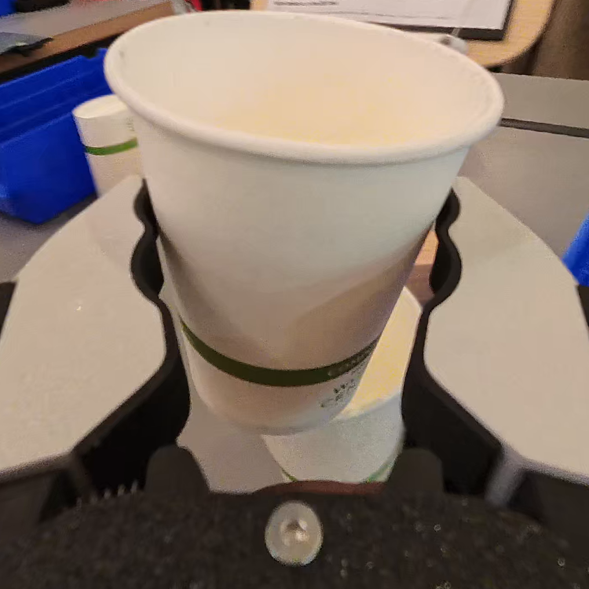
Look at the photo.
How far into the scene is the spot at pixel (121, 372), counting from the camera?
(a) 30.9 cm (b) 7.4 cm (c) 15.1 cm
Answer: (b) 7.4 cm
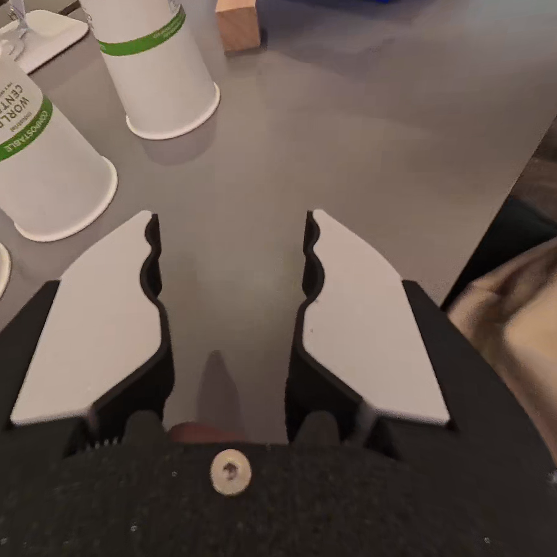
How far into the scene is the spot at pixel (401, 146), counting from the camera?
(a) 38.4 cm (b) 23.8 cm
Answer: (b) 23.8 cm
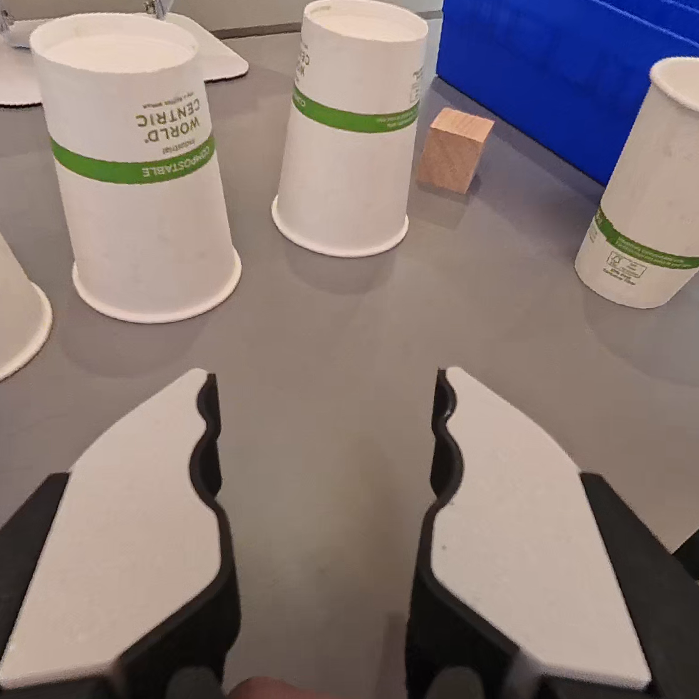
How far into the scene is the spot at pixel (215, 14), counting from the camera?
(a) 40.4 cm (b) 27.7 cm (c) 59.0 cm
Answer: (c) 59.0 cm
